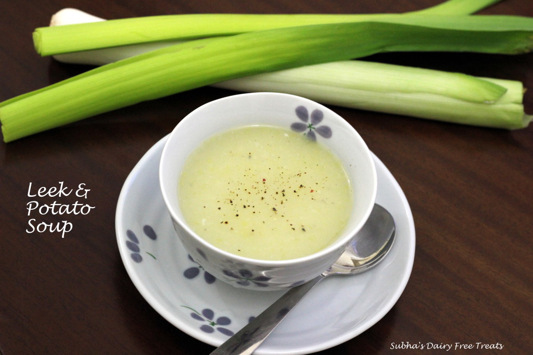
- Of the white saucer and the leek located at (356, 86), which has the smaller depth?
- the white saucer
- In the real world, how wide is the white saucer? Roughly is fine. Write numbers in words.
- six inches
- What's the bowl rim's width? Roughly is fine. Write numbers in words.
- four inches
- The length of the leek located at (356, 86) is what? Roughly is fine. Write numbers in words.
- thirteen inches
- For a two-finger grasp, how wide is the white bowl located at (268, 116)? Roughly is fine. Write numbers in words.
- four inches
